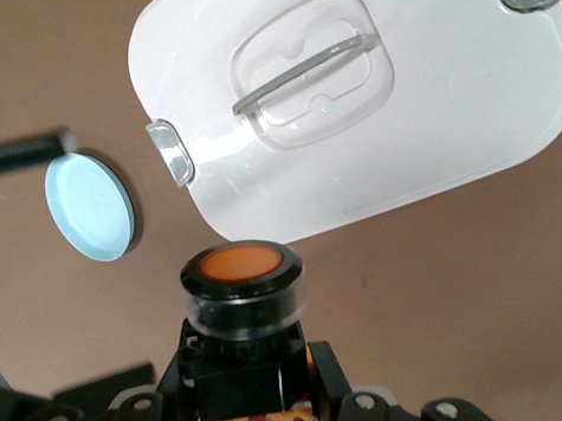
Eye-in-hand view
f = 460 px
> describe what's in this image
A wrist-camera view of a brown surface with a white lidded container, a small light blue disc-like item, and black gripper hardware with an orange-topped round part in the foreground.
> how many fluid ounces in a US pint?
16 fluid ounces
> Say the depth of the surface at (x=42, y=323). Roughly is fine. Reply in plain English.
The estimated depth of the surface at (x=42, y=323) from the camera is 0.95 m.
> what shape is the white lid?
It's a rectangle with rounded corners.
> Compare the depth of the point located at (x=243, y=286) and the surface at (x=533, y=57); which is closer to the camera? Reply in plain English.
Of the point located at (x=243, y=286) and the surface at (x=533, y=57), the one in front from the camera's view is the point located at (x=243, y=286).
